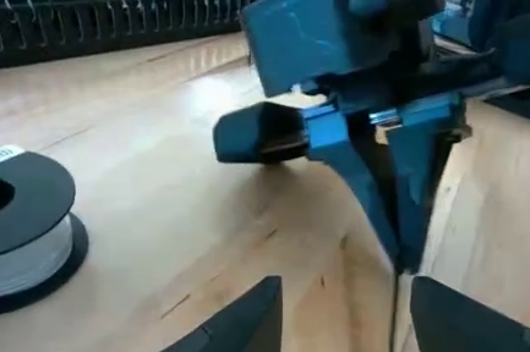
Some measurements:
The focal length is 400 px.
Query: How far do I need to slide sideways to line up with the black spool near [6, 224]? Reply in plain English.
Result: With respect to the gripper tips, the lateral displacement of the black spool near [6, 224] is 12.6cm left.
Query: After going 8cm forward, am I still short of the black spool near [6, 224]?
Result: No.
